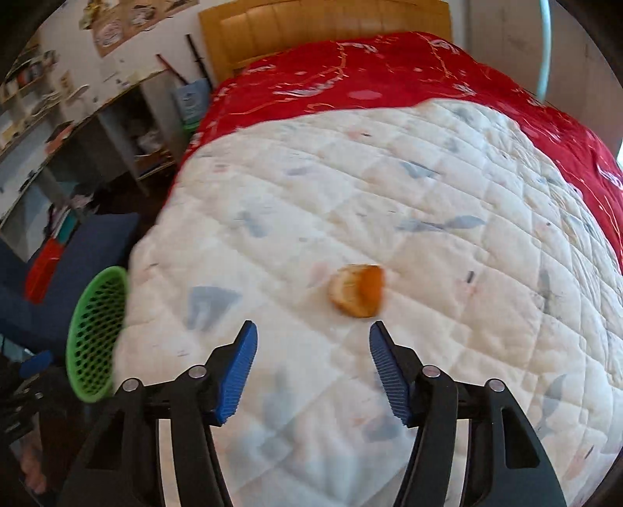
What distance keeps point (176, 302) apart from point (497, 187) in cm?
39.4

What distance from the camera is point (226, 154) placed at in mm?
334

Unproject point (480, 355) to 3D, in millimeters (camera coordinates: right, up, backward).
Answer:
(127, -67, -137)

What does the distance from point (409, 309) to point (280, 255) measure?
116mm

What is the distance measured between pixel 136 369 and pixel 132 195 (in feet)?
6.246

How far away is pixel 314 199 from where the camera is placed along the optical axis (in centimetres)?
24.7

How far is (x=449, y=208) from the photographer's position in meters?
0.219

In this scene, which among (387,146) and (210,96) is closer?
(387,146)

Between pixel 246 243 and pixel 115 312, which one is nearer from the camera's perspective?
pixel 246 243

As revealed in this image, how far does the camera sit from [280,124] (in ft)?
1.200

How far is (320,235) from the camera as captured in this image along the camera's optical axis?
0.218 meters

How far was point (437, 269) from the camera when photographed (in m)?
0.185

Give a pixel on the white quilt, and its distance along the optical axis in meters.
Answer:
(389,195), 0.242 meters

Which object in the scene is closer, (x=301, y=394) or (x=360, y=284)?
(x=301, y=394)

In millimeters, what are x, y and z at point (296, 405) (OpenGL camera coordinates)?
(-9, -90, -135)

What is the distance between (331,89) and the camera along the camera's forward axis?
0.537 meters

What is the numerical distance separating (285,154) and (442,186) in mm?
207

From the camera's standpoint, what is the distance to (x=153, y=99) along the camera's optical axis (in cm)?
89.7
